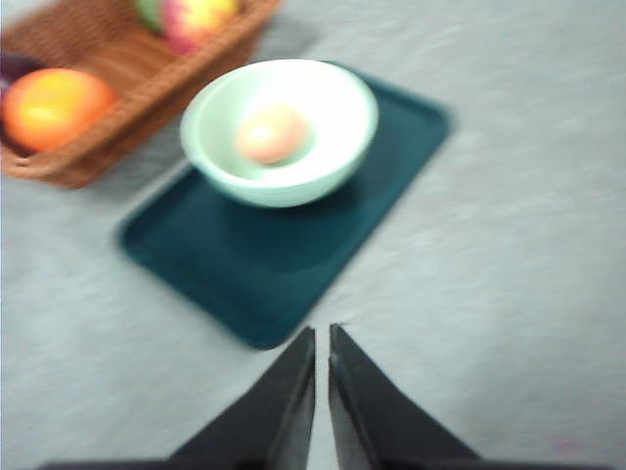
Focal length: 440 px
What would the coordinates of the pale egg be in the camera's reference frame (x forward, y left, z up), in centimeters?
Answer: 34.1, 3.8, 7.8
